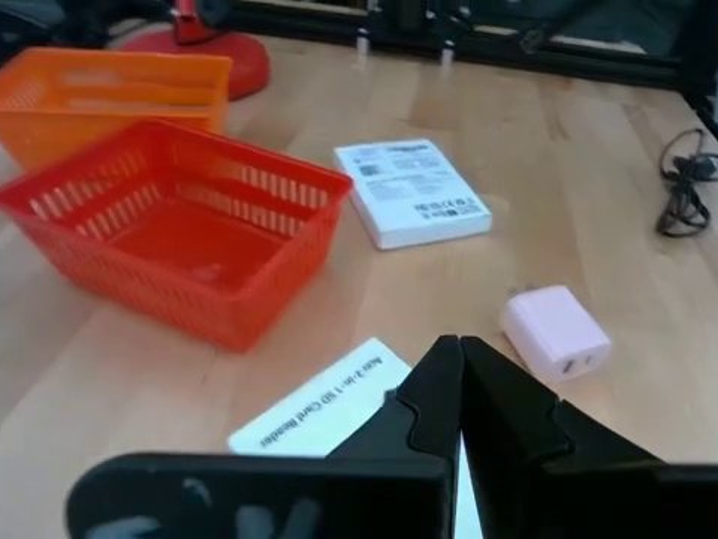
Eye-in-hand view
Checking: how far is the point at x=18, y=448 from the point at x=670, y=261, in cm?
They're about 39.6 centimetres apart.
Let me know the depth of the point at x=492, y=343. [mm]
Its depth is about 269 millimetres.
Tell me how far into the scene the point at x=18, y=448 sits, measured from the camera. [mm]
Maybe 218 millimetres.
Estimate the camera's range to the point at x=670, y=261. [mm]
330 millimetres from the camera.
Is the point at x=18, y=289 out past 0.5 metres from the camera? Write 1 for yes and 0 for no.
0
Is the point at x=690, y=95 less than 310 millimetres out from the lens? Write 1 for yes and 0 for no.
0
